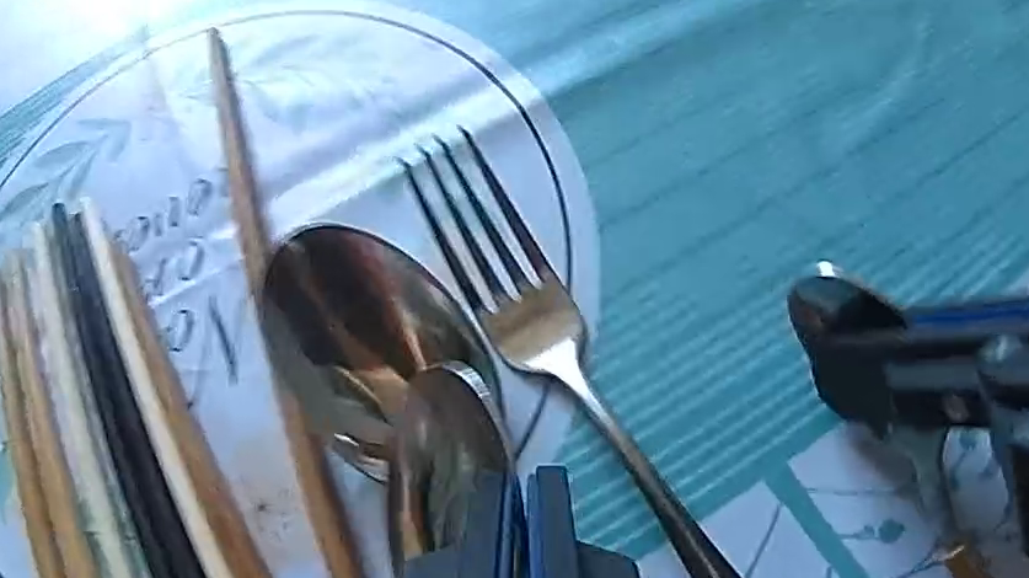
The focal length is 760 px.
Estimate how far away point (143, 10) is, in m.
0.290
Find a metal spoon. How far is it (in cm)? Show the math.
Pixel: (353, 315)
Opposite edges: (290, 390), (444, 290)
Apparent size = √((444 - 290)² + (390 - 290)²) = 184 px
Actual size ≈ 5.0 cm
Depth = focal length × actual size / apparent size = 760 × 5.0 / 184 = 20.7 cm
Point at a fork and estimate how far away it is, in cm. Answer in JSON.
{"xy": [510, 288], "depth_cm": 21.4}
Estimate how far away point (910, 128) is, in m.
0.232
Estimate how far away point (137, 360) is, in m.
0.203
